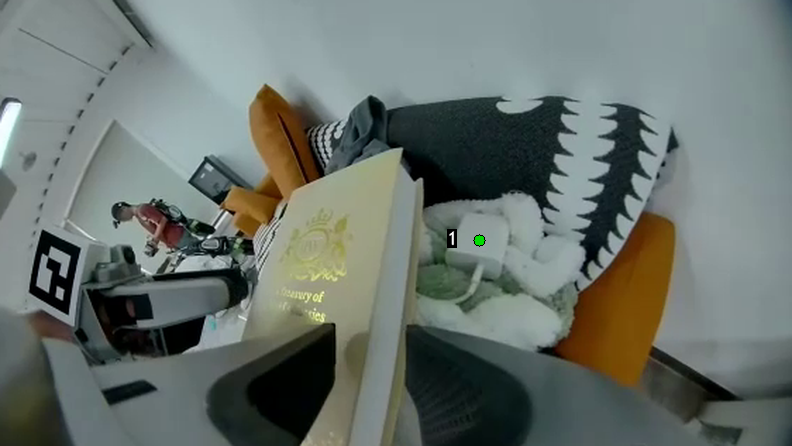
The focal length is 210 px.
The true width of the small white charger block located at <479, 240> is 46 mm.
